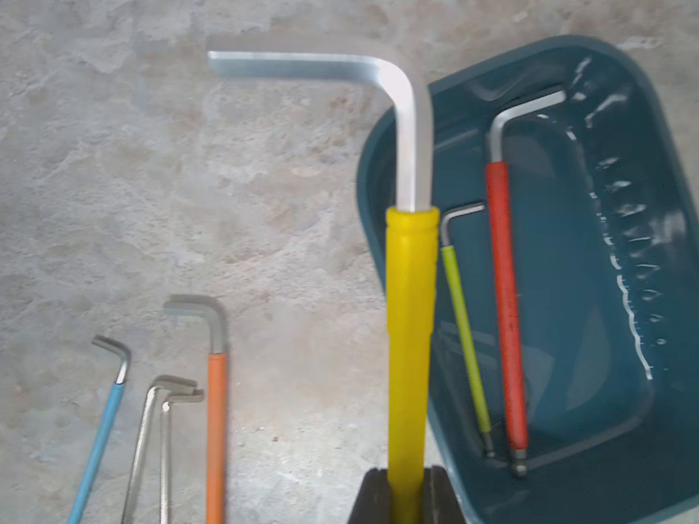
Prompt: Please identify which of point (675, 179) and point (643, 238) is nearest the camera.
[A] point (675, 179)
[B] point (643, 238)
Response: A

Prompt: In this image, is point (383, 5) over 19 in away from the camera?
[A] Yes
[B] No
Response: B

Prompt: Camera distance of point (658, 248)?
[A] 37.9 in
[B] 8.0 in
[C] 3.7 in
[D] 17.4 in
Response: B

